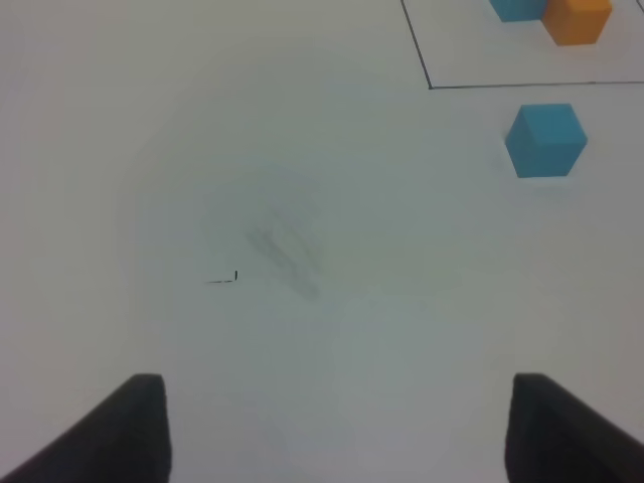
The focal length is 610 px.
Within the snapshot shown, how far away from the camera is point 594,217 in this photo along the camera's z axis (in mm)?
449

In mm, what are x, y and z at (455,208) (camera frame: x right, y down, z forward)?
(98, -21, 447)

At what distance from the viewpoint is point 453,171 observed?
18.45 inches

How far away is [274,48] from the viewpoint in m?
0.54

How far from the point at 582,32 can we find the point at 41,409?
0.53 metres

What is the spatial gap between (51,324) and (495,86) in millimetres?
394

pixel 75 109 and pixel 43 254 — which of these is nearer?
pixel 43 254

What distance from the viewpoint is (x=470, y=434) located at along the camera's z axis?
1.152 ft

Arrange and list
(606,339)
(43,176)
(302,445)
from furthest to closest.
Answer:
1. (43,176)
2. (606,339)
3. (302,445)

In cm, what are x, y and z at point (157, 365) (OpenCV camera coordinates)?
(-9.7, 7.6, 36.5)

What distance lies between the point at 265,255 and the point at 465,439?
0.17m

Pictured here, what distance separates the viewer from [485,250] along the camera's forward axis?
427 mm

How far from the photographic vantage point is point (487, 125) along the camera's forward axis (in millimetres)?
500

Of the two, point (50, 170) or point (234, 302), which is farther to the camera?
point (50, 170)

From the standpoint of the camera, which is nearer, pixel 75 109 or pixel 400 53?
pixel 75 109

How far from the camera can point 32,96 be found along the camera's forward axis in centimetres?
49.0

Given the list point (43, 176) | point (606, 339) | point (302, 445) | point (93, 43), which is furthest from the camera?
point (93, 43)

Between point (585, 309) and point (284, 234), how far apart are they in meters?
0.20

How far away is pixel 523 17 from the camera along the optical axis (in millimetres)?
588

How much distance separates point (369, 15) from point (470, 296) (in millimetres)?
305

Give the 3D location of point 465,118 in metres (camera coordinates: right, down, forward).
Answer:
(0.118, -0.098, 0.503)

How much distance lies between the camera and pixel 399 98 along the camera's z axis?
1.684 feet

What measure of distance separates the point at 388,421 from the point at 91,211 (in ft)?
0.81
